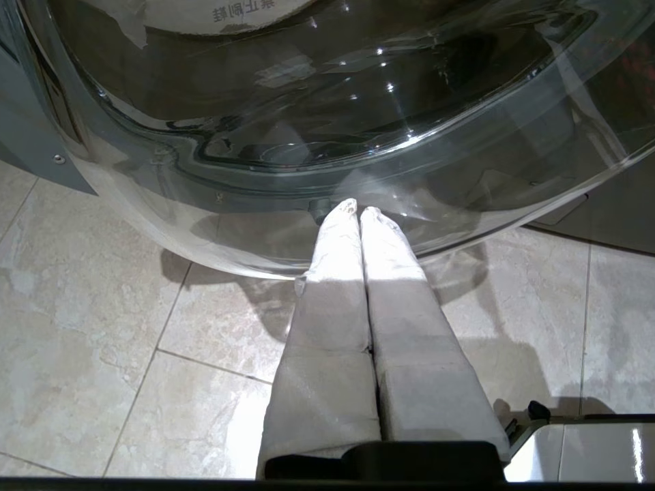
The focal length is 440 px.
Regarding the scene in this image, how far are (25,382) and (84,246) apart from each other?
0.761 feet

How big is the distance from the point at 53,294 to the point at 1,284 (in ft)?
0.31

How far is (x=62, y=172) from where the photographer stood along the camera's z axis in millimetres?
315

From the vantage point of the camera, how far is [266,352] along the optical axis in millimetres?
695

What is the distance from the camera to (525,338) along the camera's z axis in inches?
28.04

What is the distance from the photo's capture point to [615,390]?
0.68 m

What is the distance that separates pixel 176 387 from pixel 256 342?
0.14 m

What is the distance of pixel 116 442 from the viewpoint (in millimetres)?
632

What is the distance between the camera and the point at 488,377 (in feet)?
2.25

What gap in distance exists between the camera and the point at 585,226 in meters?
0.73

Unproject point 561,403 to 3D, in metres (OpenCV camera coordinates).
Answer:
(0.352, 0.238, 0.672)

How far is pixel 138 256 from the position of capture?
2.456ft

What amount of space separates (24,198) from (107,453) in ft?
1.56

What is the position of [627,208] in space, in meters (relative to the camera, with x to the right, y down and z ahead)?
(0.446, -0.055, 0.668)

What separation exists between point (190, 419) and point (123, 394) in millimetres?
112

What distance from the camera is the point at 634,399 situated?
0.68 metres

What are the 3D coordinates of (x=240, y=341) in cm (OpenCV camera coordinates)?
(-13.9, 15.1, 70.0)

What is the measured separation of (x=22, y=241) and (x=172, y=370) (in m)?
0.36
